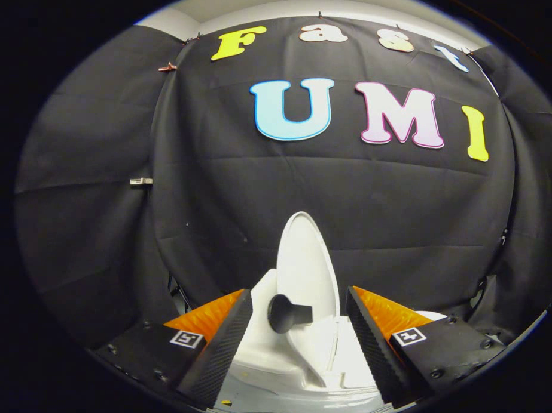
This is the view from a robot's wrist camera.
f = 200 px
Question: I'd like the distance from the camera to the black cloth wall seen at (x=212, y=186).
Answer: 758 millimetres

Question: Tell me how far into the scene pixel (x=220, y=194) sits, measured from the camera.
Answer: 754 millimetres

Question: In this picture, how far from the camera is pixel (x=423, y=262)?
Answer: 611 millimetres

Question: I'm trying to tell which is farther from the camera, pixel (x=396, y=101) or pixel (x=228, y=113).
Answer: pixel (x=228, y=113)

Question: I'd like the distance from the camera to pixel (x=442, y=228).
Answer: 573 millimetres

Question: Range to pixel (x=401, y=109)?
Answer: 546 millimetres

